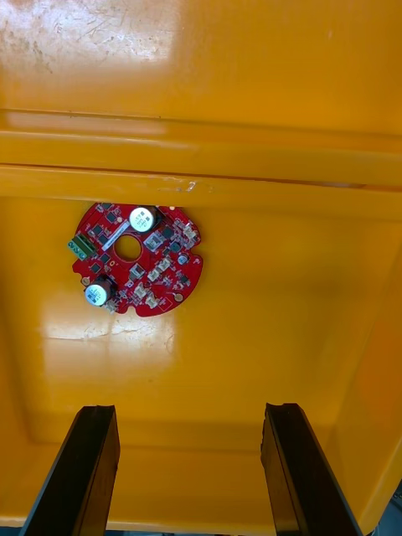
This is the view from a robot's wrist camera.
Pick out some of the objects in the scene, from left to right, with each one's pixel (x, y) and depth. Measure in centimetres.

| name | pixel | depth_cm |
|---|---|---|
| red circuit board | [167, 270] | 23.1 |
| yellow plastic bin | [276, 126] | 20.3 |

